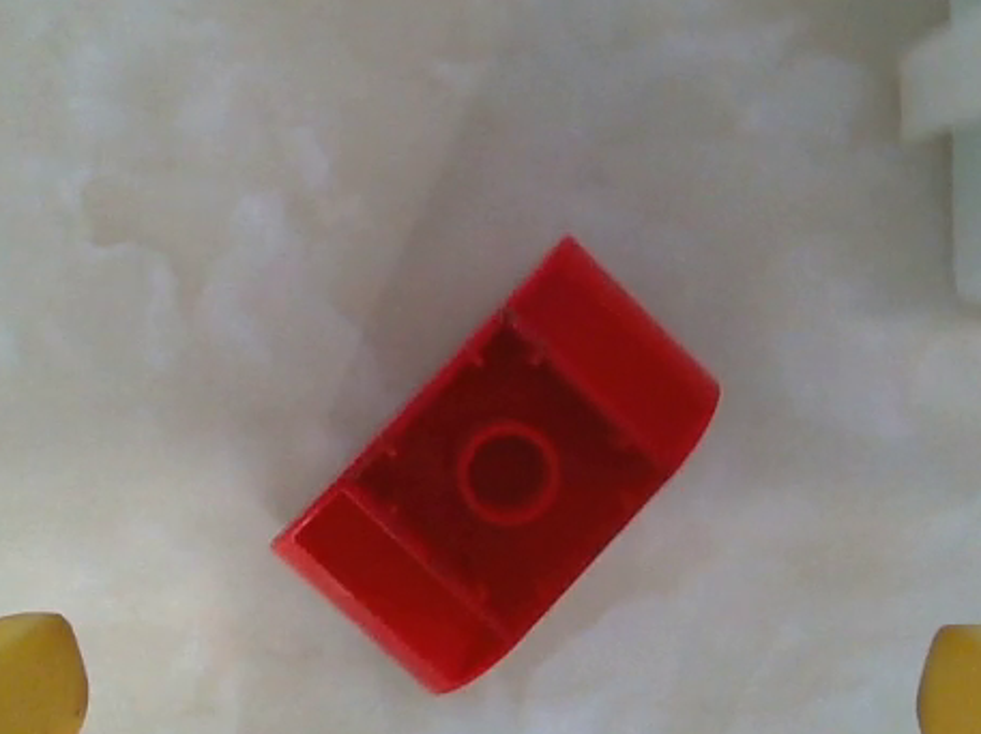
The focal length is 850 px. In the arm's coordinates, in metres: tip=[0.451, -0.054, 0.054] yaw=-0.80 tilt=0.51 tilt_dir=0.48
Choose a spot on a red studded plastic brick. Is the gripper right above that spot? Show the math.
Red studded plastic brick: at (539, 441)
Spot straight below the gripper: (478, 617)
Error right in the picture ≈ 0.008 m
Error up in the picture ≈ 0.024 m
Picture right, in the arm's axes = (cos(yaw), sin(yaw)) = (cos(-0.80), sin(-0.80)) = (0.697, -0.717)
Picture up, in the arm's axes = (-sin(yaw), cos(yaw)) = (0.717, 0.697)
Move = error right × picture right + error up × picture up = 0.008 × (0.697, -0.717) + 0.024 × (0.717, 0.697) = (0.023, 0.011) m
Target = tip + move = (0.451, -0.054) + (0.023, 0.011) = (0.474, -0.043) m
Distance to move = √(0.023² + 0.011²) = 0.025 m
Lined up (within 0.02 m)? 0.025 ≥ 0.02, so no
